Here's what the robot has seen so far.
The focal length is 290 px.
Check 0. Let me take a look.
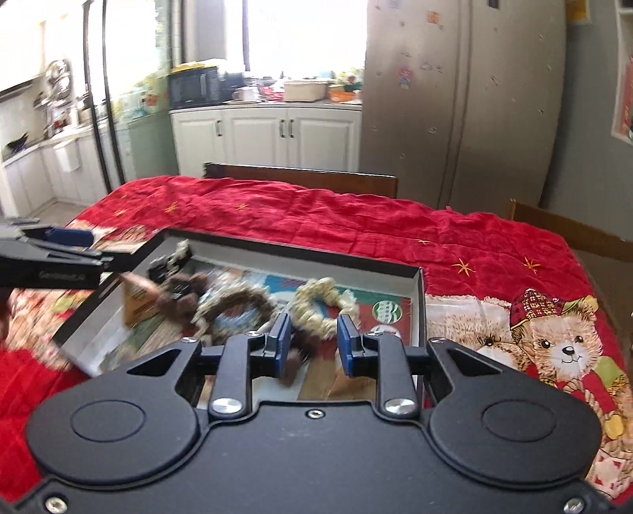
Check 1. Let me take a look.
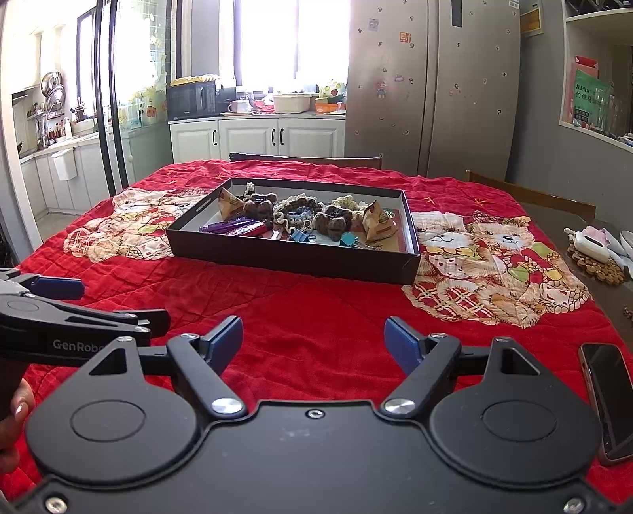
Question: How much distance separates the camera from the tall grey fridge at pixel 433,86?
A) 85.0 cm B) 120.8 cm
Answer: B

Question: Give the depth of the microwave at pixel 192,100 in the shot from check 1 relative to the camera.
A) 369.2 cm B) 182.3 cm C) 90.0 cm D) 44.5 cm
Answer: B

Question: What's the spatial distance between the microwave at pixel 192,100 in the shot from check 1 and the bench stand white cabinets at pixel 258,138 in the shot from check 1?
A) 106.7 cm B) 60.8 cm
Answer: B

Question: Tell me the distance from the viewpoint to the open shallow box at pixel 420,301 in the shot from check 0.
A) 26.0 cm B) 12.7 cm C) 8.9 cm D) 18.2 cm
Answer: A

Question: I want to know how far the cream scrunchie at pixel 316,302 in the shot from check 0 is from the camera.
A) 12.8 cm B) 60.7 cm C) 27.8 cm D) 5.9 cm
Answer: C

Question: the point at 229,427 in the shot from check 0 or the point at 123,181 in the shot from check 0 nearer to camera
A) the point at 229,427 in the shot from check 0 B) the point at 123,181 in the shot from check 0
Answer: A

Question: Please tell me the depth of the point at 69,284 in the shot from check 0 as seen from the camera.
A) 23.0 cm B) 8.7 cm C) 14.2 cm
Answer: C

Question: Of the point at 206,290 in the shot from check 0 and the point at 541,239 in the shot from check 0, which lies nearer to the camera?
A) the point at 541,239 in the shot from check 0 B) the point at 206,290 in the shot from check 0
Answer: B

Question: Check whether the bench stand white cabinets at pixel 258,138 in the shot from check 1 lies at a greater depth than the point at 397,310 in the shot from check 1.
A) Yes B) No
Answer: A

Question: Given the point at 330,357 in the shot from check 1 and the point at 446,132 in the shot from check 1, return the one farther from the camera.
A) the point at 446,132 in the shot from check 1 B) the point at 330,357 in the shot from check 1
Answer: A

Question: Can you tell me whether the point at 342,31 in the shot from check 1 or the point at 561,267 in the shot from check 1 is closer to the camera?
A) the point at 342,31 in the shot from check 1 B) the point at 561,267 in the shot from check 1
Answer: B

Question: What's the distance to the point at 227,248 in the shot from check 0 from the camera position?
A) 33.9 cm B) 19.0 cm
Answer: A

